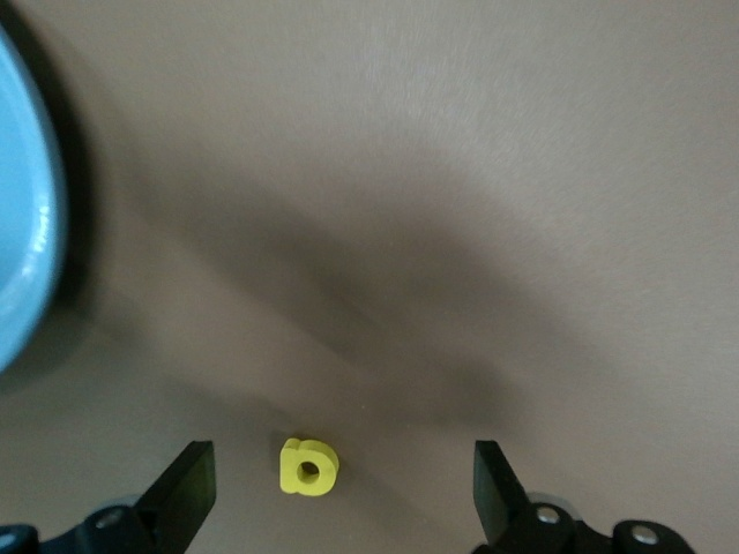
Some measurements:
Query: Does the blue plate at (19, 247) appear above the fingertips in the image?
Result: Yes
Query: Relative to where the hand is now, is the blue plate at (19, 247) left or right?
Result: Left
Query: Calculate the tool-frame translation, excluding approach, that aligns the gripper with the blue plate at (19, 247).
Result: 0.134 m to the left, then 0.075 m up
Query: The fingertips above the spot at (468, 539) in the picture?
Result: Yes
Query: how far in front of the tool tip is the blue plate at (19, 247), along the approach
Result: About 0.023 m
